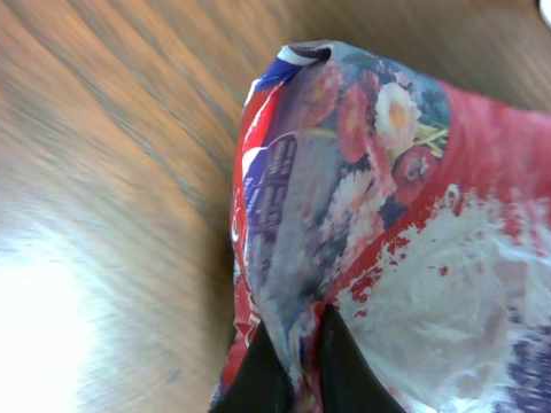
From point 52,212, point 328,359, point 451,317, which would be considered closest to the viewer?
point 328,359

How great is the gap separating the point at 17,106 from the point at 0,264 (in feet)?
0.158

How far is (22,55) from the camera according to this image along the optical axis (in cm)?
11.5

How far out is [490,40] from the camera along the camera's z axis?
6.34 inches

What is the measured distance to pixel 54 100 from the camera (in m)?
0.118

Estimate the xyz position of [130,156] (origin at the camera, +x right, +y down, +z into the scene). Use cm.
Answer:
(-4.7, -1.6, 12.4)

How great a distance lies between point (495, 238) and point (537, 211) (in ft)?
0.092

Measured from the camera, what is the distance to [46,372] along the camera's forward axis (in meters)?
0.120

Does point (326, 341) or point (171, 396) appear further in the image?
point (171, 396)

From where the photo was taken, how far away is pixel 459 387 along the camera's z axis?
0.141m

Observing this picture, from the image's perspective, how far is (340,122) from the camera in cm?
12.1

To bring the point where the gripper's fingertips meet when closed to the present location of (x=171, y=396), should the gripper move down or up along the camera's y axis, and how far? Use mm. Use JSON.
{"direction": "down", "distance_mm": 32}

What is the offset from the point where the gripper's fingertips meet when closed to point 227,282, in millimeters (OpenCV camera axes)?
(-21, -7, 40)

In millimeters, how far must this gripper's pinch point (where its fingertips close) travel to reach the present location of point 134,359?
63

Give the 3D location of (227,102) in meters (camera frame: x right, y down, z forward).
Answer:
(-0.016, -0.037, 0.132)

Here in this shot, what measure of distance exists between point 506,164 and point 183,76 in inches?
5.40

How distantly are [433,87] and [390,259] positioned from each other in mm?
70

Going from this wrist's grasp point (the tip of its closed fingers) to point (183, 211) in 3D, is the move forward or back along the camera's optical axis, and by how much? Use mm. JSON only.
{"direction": "forward", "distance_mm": 34}

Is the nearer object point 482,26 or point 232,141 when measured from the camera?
point 232,141

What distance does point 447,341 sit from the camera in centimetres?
14.1

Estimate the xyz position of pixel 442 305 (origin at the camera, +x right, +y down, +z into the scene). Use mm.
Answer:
(65, 39, 142)

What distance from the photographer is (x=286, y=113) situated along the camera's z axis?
0.377 ft

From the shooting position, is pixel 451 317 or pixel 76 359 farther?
pixel 451 317

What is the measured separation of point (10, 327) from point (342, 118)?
0.122 metres

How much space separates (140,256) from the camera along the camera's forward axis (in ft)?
0.413

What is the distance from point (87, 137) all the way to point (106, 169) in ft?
0.037

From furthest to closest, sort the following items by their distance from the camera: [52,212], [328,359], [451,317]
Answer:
[451,317] → [52,212] → [328,359]
